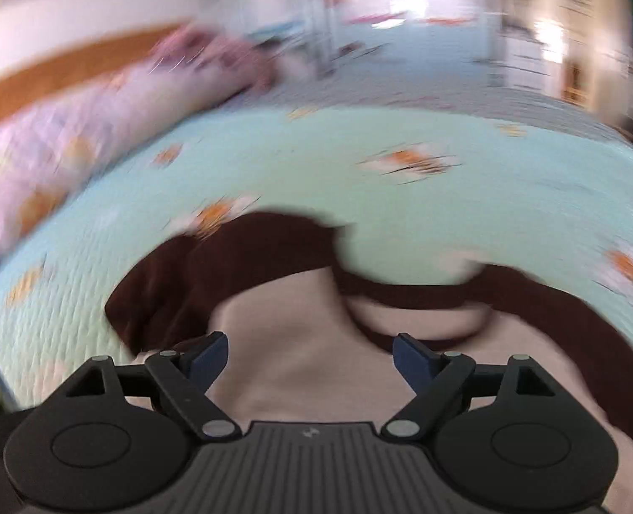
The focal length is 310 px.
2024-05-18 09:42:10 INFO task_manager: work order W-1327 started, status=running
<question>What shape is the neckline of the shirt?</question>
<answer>Round</answer>
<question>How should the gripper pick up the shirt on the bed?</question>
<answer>Pinch a fold of the fabric gently and lift it slowly so it doesn't slip or stretch.</answer>
<question>Does the spot at (x=293, y=91) appear deeper in the image than the spot at (x=147, y=338)?</question>
<answer>Yes</answer>
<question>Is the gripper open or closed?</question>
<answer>Open</answer>
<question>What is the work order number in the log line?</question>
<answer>W-1327</answer>
<question>Estimate how far from the lens the collar @ (x=395, y=291) is. Measure in inches.</question>
<answer>9.4 inches</answer>
<question>Depth reading at the spot at (x=379, y=243)? Measure in inches.</question>
<answer>11.9 inches</answer>
<question>Could you estimate how much farther the spot at (x=491, y=27) is from the camera than the spot at (x=56, y=233)? Measure in inches.</question>
<answer>40.9 inches</answer>
